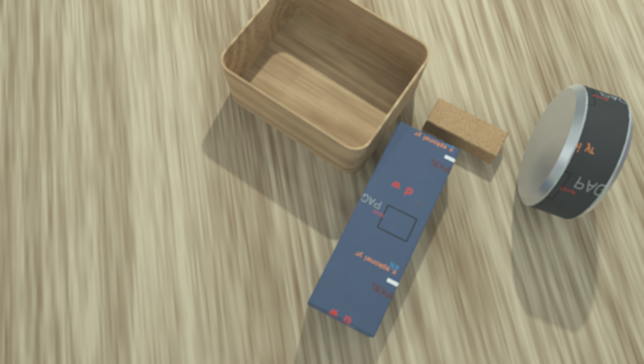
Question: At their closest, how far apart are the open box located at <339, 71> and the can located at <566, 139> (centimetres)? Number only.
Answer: 9.1

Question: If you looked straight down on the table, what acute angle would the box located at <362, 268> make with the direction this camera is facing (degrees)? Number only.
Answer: 23

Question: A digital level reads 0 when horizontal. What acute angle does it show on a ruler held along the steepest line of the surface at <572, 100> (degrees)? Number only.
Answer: 89

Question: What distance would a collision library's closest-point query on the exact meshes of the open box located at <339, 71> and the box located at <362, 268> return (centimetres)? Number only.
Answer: 0.6

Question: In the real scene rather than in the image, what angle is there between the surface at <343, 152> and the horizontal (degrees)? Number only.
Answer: 90

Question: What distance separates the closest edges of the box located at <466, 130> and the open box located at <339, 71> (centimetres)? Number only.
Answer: 1.8

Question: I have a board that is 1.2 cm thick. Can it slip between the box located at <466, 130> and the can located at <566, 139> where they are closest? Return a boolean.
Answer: True

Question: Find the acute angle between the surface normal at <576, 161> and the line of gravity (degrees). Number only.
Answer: 33

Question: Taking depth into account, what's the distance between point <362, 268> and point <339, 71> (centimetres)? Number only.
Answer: 16.0

